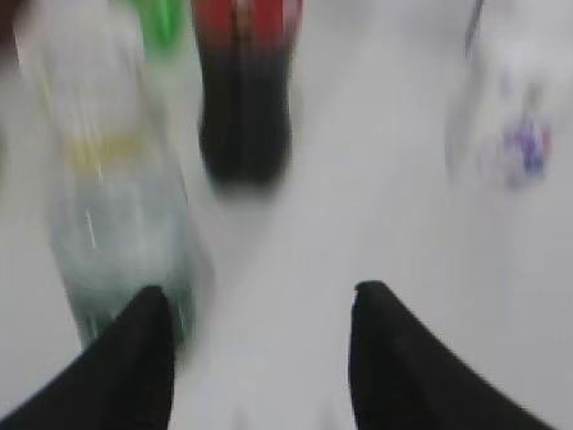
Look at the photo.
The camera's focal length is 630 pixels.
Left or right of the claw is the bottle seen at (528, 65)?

Right.

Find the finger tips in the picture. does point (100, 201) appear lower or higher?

Higher.

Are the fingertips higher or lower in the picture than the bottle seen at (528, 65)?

Lower.

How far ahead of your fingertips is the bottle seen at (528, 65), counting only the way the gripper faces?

9.7 in.

